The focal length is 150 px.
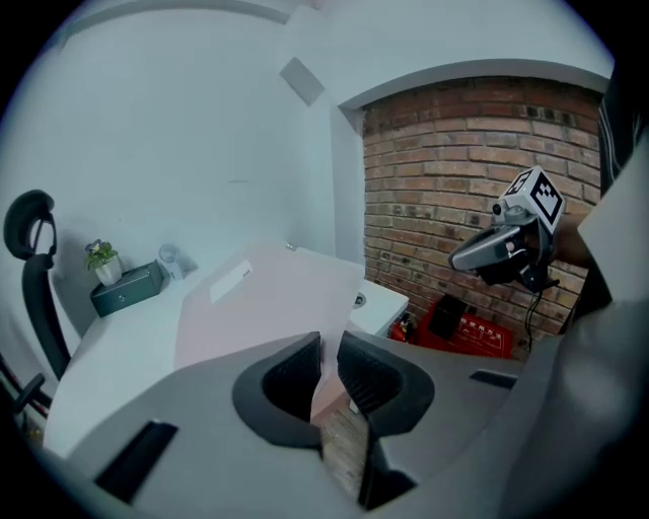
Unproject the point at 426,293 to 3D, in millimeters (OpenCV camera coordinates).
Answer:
(457, 163, 610)

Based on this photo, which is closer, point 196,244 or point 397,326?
point 196,244

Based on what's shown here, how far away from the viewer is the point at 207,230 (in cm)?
49.2

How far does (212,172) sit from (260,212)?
245 mm

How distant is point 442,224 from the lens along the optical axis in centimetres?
49.7

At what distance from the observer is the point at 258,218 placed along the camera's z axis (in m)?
0.609

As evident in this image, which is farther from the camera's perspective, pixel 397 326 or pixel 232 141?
pixel 397 326

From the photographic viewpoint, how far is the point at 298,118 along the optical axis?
0.577 meters

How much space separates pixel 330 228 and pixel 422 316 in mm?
624

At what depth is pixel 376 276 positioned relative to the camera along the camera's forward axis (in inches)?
31.99

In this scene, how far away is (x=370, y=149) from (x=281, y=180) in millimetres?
454

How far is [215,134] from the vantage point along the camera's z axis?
0.405 m

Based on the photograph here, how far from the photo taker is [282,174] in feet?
2.041

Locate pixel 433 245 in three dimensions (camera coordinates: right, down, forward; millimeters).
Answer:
(439, -48, 545)

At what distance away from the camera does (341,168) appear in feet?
2.077

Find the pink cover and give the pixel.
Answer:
[265,305]

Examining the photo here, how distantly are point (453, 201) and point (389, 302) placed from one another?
0.475 m

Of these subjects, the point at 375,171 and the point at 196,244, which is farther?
the point at 375,171
